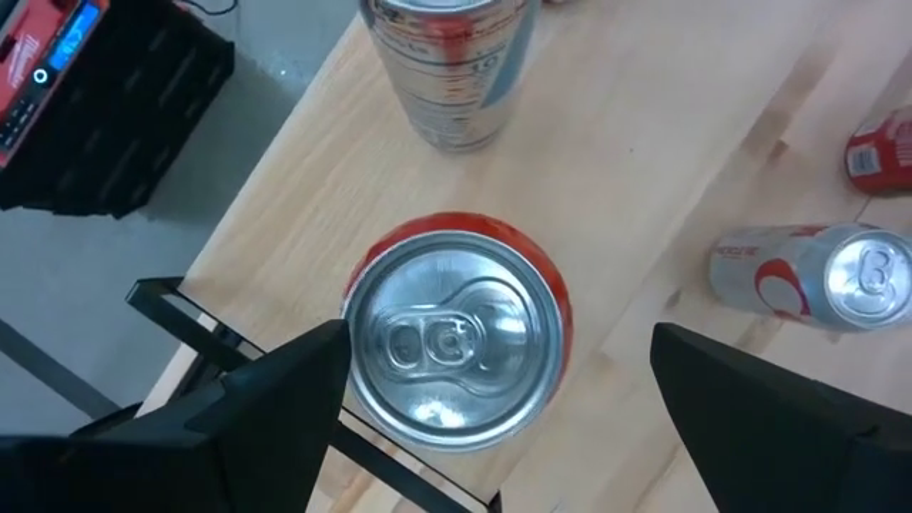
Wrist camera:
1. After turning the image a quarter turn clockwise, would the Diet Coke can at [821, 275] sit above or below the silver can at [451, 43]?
below
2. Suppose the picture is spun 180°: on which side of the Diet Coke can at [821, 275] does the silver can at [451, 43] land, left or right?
right
